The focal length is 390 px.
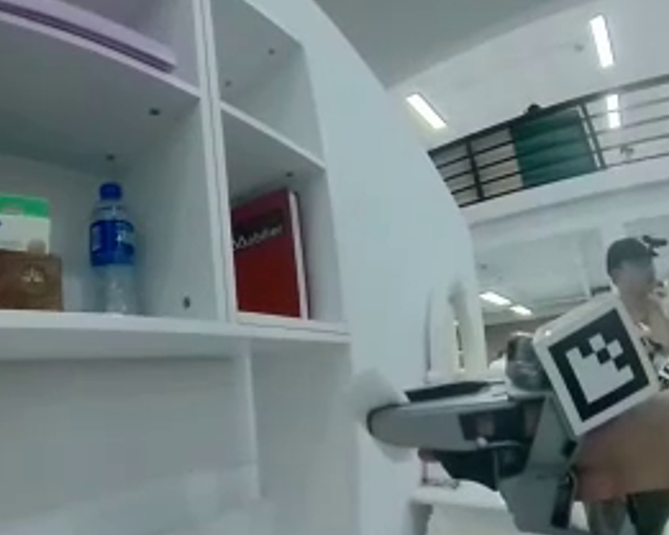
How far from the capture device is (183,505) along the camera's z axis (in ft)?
1.892

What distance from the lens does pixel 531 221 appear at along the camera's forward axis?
440.2cm

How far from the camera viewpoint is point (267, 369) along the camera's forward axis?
30.06 inches

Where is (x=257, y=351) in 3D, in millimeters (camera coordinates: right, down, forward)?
(-144, 158, 716)

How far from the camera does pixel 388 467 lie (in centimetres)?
113.6

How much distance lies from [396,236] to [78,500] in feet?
4.533

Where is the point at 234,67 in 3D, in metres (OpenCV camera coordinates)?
(-0.199, -0.457, 0.856)

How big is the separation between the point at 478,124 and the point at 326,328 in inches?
203.76

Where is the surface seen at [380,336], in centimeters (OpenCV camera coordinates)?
(15.2, 21.6, 126.0)

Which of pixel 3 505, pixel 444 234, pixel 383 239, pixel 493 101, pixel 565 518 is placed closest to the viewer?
pixel 565 518

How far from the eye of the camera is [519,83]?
473.2 centimetres

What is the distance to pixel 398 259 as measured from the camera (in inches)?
60.15

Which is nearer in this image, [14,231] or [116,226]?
[14,231]

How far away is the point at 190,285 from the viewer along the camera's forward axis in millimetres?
465

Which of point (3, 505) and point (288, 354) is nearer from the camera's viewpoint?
point (3, 505)

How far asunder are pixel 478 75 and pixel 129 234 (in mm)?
5306

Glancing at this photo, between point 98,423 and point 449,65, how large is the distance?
5432 millimetres

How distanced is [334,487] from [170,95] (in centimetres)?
68.3

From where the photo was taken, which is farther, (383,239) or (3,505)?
(383,239)

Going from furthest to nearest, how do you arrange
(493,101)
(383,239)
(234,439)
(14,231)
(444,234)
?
(493,101), (444,234), (383,239), (234,439), (14,231)

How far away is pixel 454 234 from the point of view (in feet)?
7.773

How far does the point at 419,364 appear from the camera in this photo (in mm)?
1493

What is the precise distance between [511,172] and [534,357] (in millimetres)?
4971
